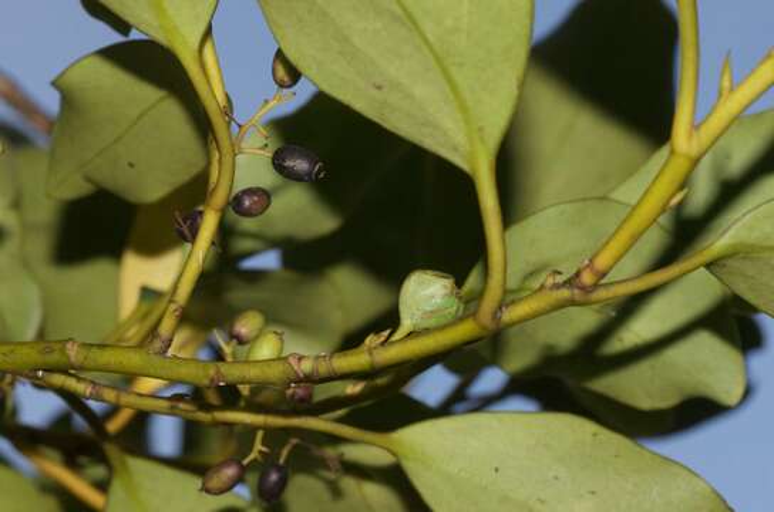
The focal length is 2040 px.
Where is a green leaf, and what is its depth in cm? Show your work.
Location: (618, 330)
Opposite edges: (478, 268), (743, 387)
Apparent size = √((743 - 478)² + (387 - 268)²) = 290 px
Real size ≈ 4.7 cm
Distance = focal length · real size / apparent size = 2040 · 4.7 / 290 = 33.1 cm
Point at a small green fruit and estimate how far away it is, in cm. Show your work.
Location: (427, 302)
Opposite edges: (391, 336), (453, 280)
Apparent size = √((453 - 391)² + (336 - 280)²) = 84 px
Real size ≈ 1.1 cm
Distance = focal length · real size / apparent size = 2040 · 1.1 / 84 = 26.7 cm
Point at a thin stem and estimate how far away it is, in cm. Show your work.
Location: (204, 414)
Opposite edges: (27, 377), (389, 440)
Apparent size = √((389 - 27)² + (440 - 377)²) = 367 px
Real size ≈ 5.2 cm
Distance = focal length · real size / apparent size = 2040 · 5.2 / 367 = 28.9 cm
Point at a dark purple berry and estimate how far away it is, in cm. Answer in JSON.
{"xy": [298, 164], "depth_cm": 29.8}
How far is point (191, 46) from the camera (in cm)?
28.5
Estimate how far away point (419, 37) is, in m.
0.276
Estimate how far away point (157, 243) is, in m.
0.386
